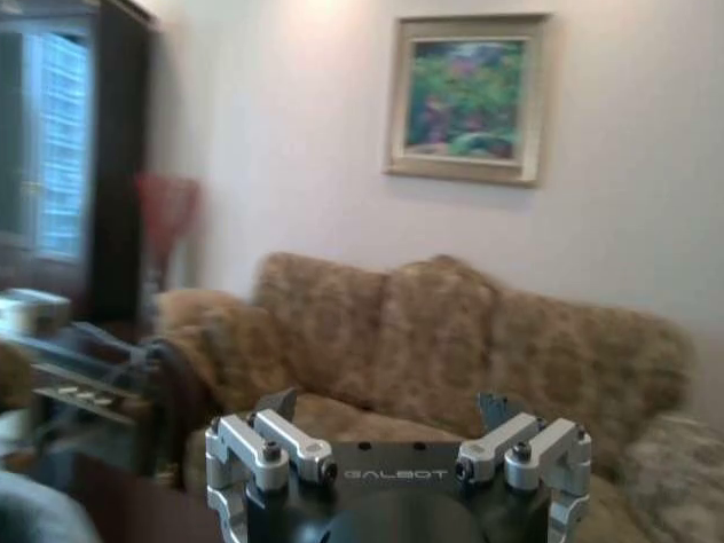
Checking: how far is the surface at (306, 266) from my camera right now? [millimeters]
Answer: I'd say 2035 mm.
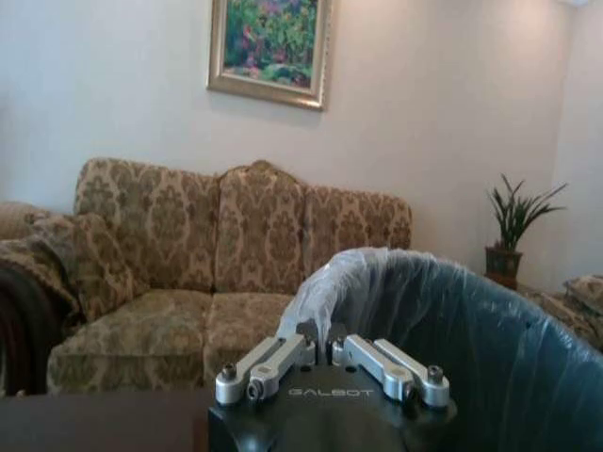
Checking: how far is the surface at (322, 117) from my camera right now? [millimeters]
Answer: I'd say 2258 mm.
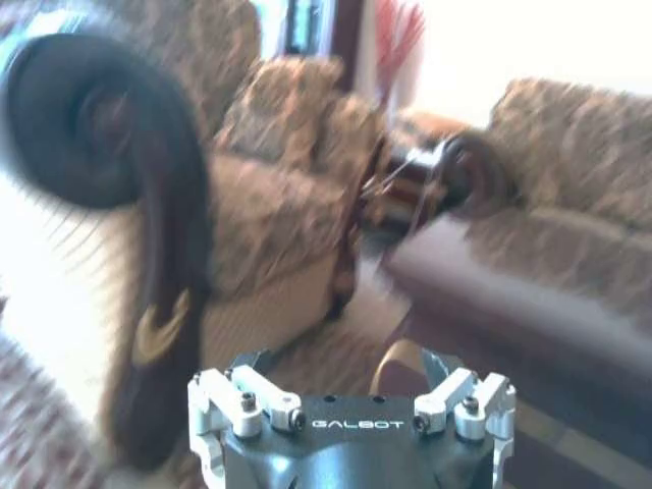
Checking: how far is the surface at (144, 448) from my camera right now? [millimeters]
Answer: I'd say 731 mm.
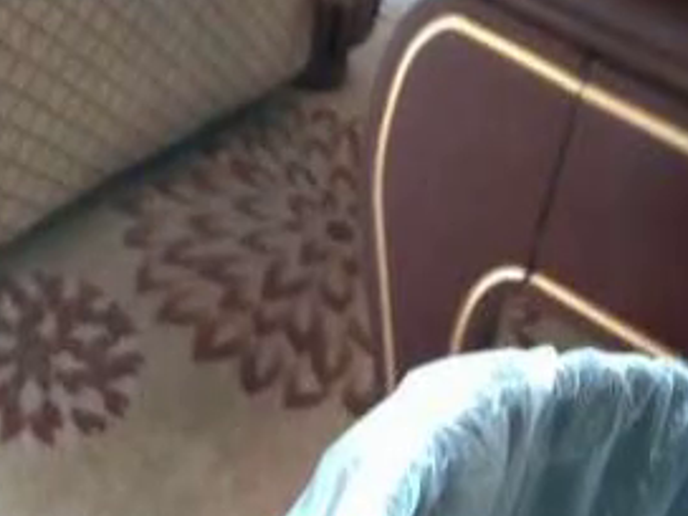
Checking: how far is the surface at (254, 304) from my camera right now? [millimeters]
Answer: I'd say 976 mm.
